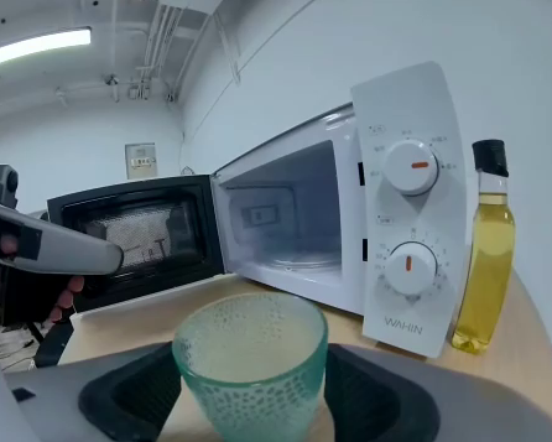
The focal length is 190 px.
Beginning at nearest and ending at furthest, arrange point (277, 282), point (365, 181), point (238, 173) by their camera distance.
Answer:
point (365, 181) → point (277, 282) → point (238, 173)

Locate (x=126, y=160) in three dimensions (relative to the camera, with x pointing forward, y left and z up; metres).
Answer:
(2.203, 2.126, 0.959)

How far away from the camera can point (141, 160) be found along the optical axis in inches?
92.04

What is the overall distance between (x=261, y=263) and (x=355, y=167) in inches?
9.32

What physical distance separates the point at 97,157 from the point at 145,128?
2.760 ft

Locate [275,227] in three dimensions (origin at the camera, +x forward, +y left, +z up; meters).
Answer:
(0.551, 0.002, -0.018)

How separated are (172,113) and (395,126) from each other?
3.432 meters

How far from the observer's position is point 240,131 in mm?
1509

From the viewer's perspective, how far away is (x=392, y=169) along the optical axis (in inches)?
4.89

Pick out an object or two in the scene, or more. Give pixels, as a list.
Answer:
- green cup [251,379]

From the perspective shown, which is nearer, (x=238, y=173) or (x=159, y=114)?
(x=238, y=173)

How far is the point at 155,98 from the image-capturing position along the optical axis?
2.399 m

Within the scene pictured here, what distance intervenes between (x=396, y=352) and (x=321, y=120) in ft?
0.837

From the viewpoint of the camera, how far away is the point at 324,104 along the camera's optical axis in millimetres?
914

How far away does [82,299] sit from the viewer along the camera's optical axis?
0.752ft

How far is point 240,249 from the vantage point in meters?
0.428

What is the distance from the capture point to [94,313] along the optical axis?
0.831ft

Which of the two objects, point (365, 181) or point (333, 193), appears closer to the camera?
point (365, 181)
